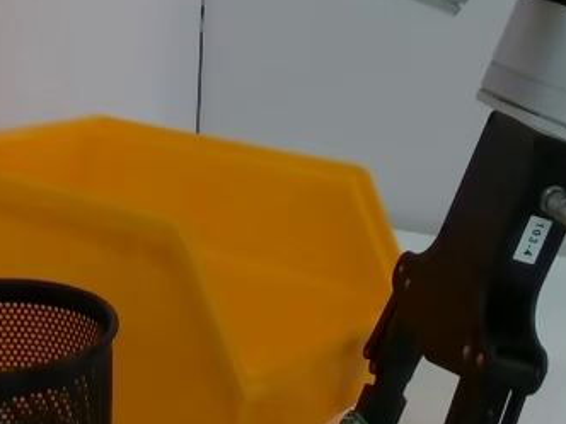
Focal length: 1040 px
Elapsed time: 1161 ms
### Tell me the distance from the viewpoint to the point @ 152,257. Use millimetres. No need to be exact.
approximately 401 millimetres

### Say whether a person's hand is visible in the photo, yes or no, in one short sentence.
No, there is no person's hand in the photo.

### Which lies at a shorter distance from the camera: point 329,68 or point 522,65?
point 522,65

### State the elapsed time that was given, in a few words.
1161 ms

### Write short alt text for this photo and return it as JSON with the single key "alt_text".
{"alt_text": "A black robot gripper beside an orange-yellow plastic bin and a black mesh container"}

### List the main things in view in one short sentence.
An orange-yellow plastic bin, a black mesh container and a black robot gripper are in view.

